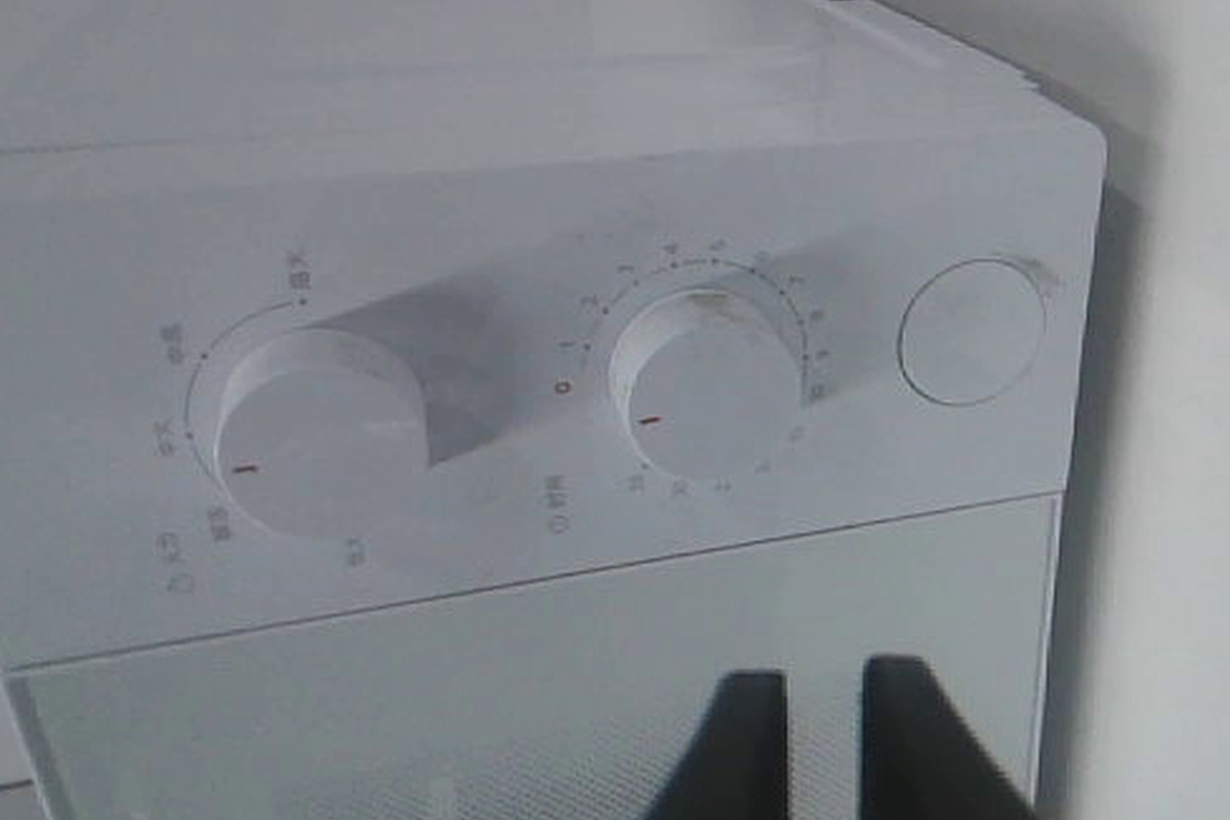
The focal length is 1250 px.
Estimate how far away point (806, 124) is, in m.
0.265
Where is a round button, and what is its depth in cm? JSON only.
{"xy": [972, 330], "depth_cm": 28.1}
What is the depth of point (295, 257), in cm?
22.9
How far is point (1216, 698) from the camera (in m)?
0.277
